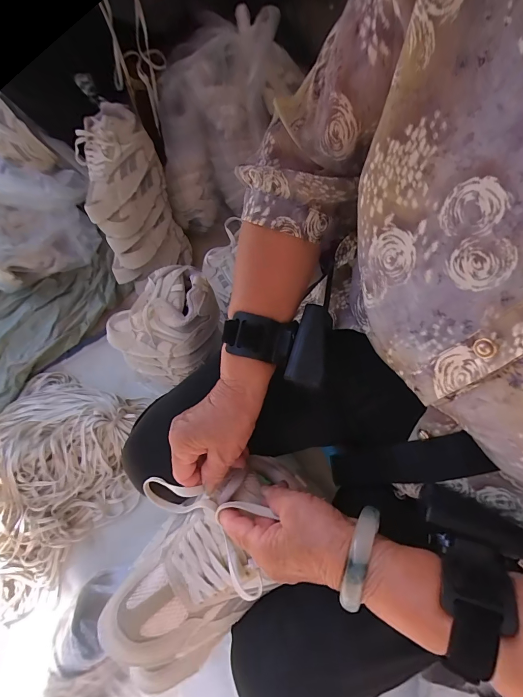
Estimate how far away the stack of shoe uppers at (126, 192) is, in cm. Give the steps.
Edge pixels: (102, 103), (160, 268)
True size ~ 40.1 cm
Size in the image = sqrt((160 - 102)**2 + (268 - 103)**2) = 175 px
Focal length ~ 340 px
Distance = focal length * true size / size in the image = 340 * 40.1 / 175 = 77.9 cm
